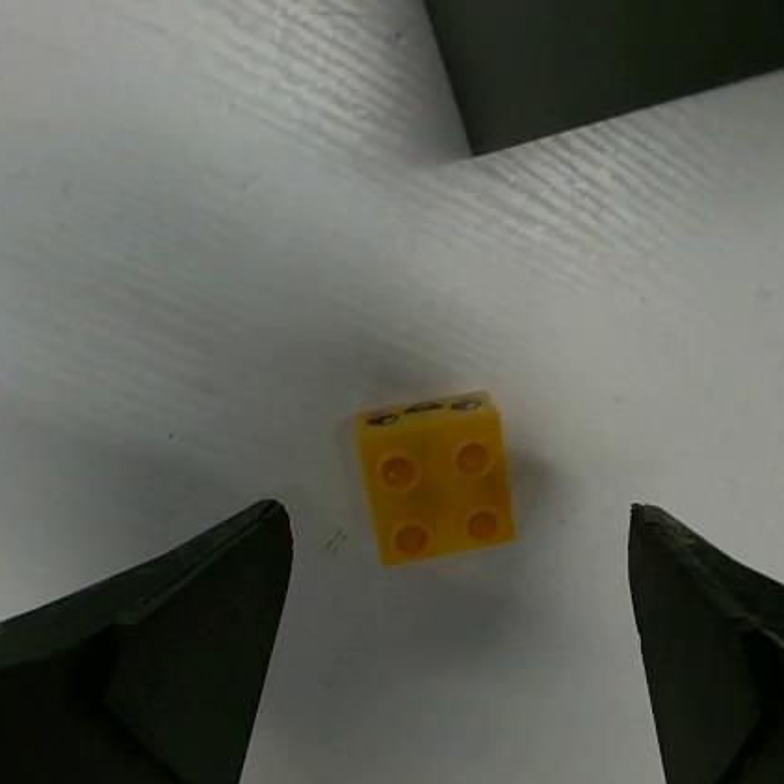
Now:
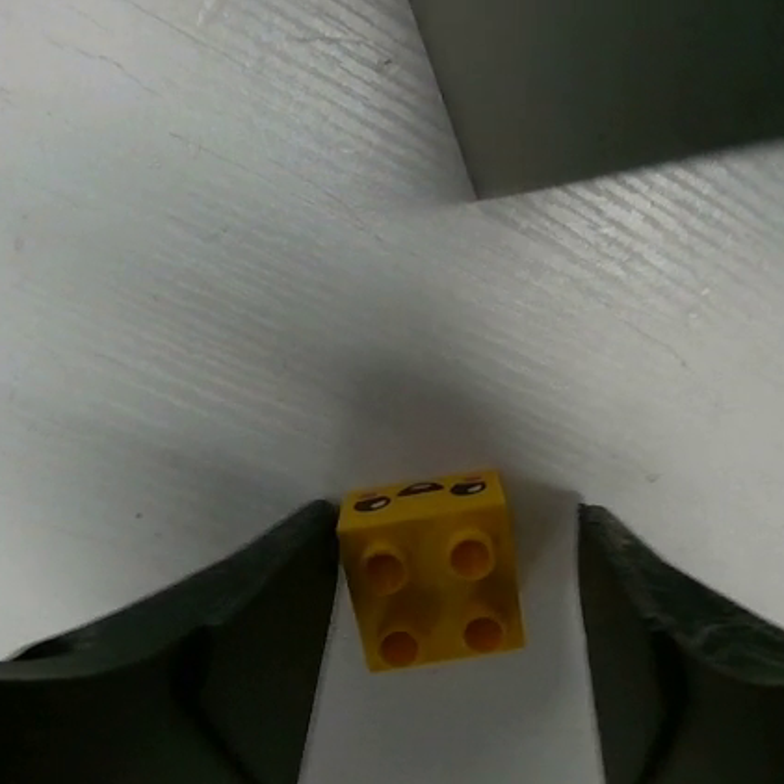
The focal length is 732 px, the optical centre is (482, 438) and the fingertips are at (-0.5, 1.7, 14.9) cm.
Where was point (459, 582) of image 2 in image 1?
[464, 480]
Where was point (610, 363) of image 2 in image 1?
[583, 300]
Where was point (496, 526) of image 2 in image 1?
[493, 433]
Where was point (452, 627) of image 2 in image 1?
[457, 519]
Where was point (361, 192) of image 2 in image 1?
[371, 149]
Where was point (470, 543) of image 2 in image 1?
[473, 447]
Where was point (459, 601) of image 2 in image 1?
[463, 497]
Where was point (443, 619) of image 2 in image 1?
[449, 513]
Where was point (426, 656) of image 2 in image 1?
[434, 547]
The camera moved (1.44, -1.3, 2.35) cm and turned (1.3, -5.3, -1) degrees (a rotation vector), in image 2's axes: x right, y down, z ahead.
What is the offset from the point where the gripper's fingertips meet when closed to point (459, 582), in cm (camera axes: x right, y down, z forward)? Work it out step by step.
In image 1: (464, 480)
Lens distortion: small
With the camera's turn undone = (464, 480) rotated by (-1.3, 5.3, 1) degrees = (531, 497)
Parallax in y = 497 - 582 = -85 px
Pixels from centre = 497 - 438 = 59 px
Depth = (focal length * move down - pixels from centre * move ahead) / parallax = (732 * (-1.3) - 59 * 2.35) / (-85) = (-951.6 - 138.65) / (-85) = -1090.25 / (-85) = 12.8 cm
Right of the camera = (x - centre x) * depth / focal length = (459 - 482) * 12.8 / 732 = -0.4 cm
Down from the camera = (y - centre y) * depth / focal length = (582 - 438) * 12.8 / 732 = 2.5 cm
From the fingertips = (right, down, depth) - fingertips = (-0.4, 2.5, 12.8) - (-0.5, 1.7, 14.9) = (0.1, 0.8, -2.1) cm
If I closed now, would that point be between the fingertips? maybe
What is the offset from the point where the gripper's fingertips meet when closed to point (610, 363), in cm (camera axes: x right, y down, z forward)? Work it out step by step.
In image 1: (583, 300)
Lens distortion: small
With the camera's turn undone = (583, 300) rotated by (-1.3, 5.3, 1) degrees = (655, 317)
Parallax in y = 317 - 363 = -46 px
Pixels from centre = 317 - 438 = -121 px
Depth = (focal length * move down - pixels from centre * move ahead) / parallax = (732 * (-1.3) - (-121) * 2.35) / (-46) = (-951.6 - (-284.35)) / (-46) = -667.25 / (-46) = 14.5 cm
Right of the camera = (x - centre x) * depth / focal length = (610 - 482) * 14.5 / 732 = 2.5 cm
Down from the camera = (y - centre y) * depth / focal length = (363 - 438) * 14.5 / 732 = -1.5 cm
From the fingertips = (right, down, depth) - fingertips = (2.5, -1.5, 14.5) - (-0.5, 1.7, 14.9) = (3.0, -3.2, -0.4) cm
If I closed now, would that point be between the fingertips? no
